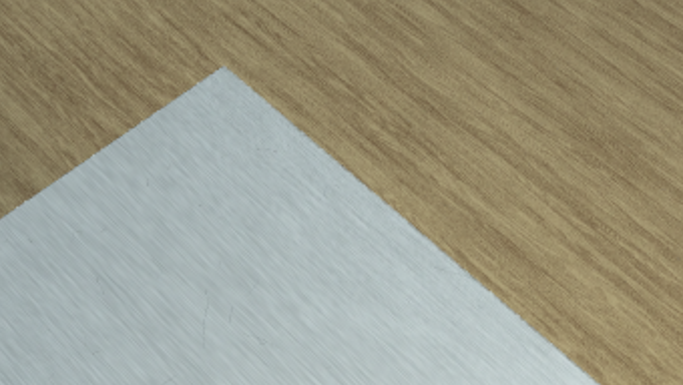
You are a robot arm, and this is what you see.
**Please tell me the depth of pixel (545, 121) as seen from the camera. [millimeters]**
1612 millimeters

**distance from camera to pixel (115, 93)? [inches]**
65.3 inches

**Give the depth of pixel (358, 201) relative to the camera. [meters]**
0.414 meters

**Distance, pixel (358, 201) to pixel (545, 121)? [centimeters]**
125.6 centimeters

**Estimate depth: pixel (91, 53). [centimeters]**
171.2 centimeters

